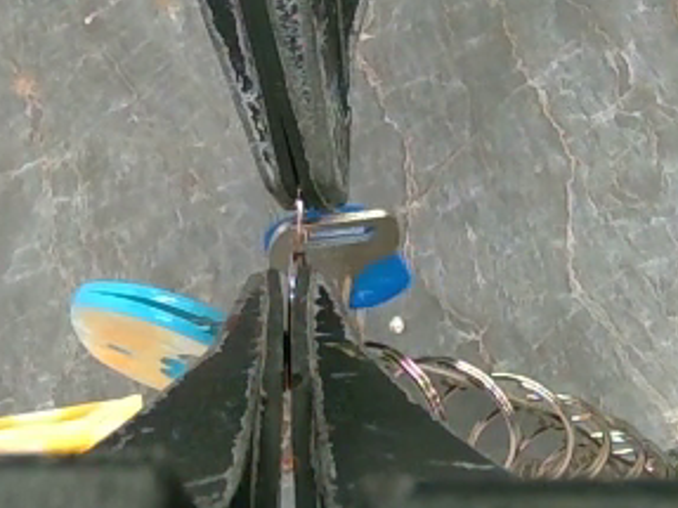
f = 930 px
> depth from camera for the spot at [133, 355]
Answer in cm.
Estimated at 18.1 centimeters.
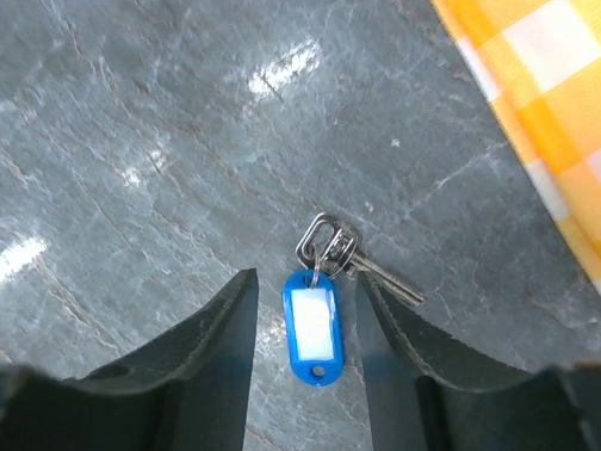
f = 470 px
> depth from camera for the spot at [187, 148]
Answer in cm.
Estimated at 18.8 centimeters.
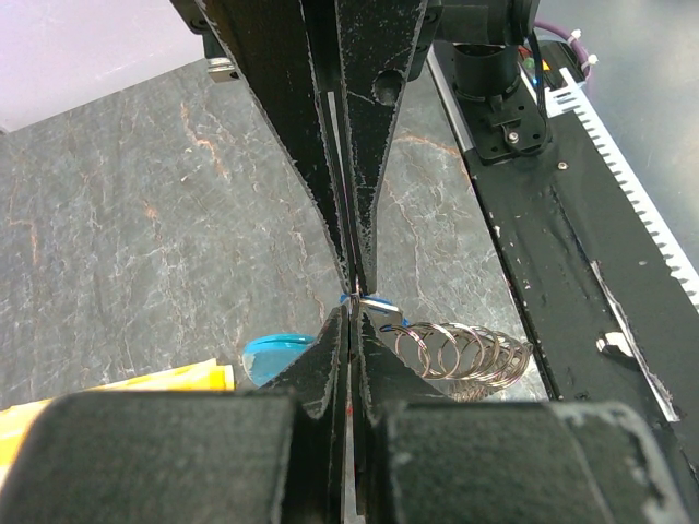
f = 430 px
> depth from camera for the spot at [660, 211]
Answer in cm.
Estimated at 35.2 centimeters.
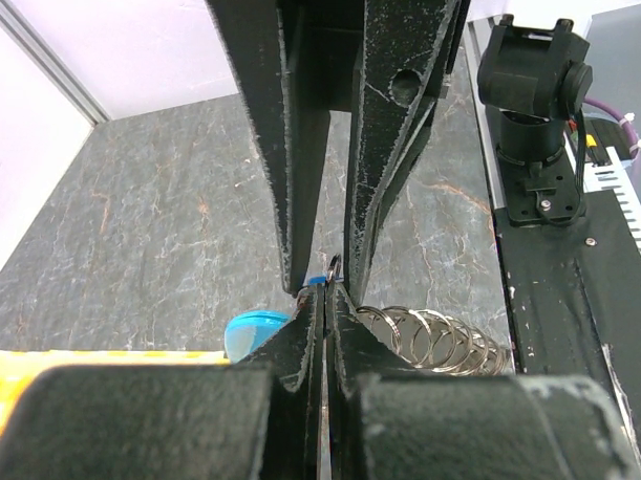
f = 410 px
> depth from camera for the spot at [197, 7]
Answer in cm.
Estimated at 66.6 centimeters.
